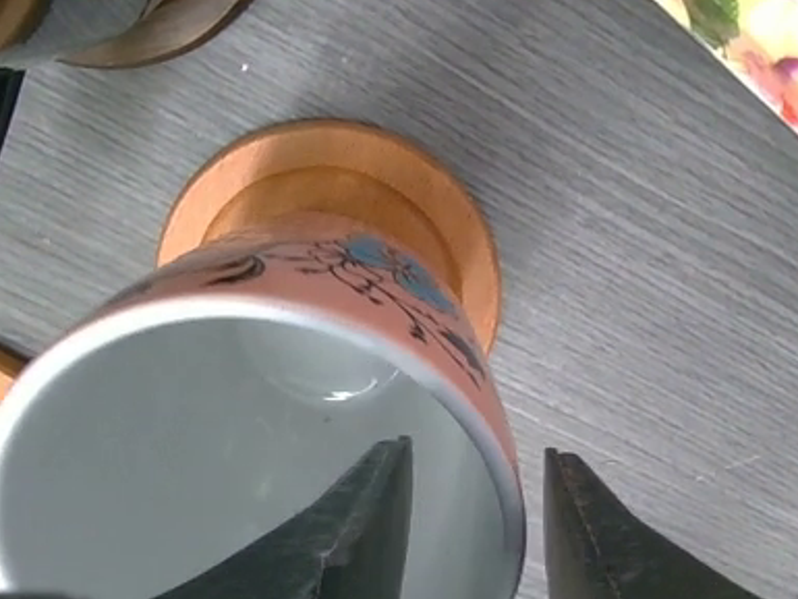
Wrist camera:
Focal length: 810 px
Robot, how far are your fingertips from the wooden coaster located at <334, 168>? Tell me briefly. Answer: About 9.1 centimetres.
